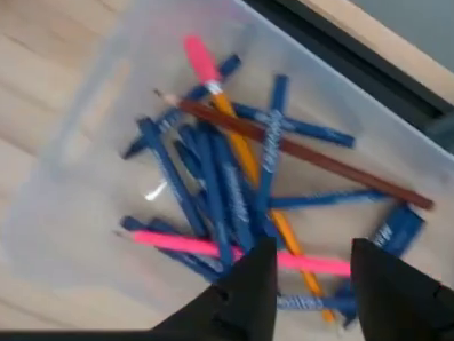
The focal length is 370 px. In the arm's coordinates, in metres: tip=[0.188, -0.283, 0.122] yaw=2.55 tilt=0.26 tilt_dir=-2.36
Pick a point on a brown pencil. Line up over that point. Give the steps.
Brown pencil: at (309, 152)
Going straight down, the gripper lands at: (290, 198)
Offset right in the image ≈ 0.011 m
Offset up in the image ≈ 0.027 m
Image right, in the arm's axes = (cos(yaw), sin(yaw)) = (cos(2.55), sin(2.55)) = (-0.830, 0.558)
Image up, in the arm's axes = (-sin(yaw), cos(yaw)) = (-0.558, -0.830)
Move = offset right × image right + offset up × image up = 0.011 × (-0.830, 0.558) + 0.027 × (-0.558, -0.830) = (-0.024, -0.016) m
Target = tip + move = (0.188, -0.283) + (-0.024, -0.016) = (0.164, -0.299) m
Length of the move = √((-0.024)² + (-0.016)²) = 0.029 m
Lined up before the move (within 0.02 m)? 0.029 ≥ 0.02, so no
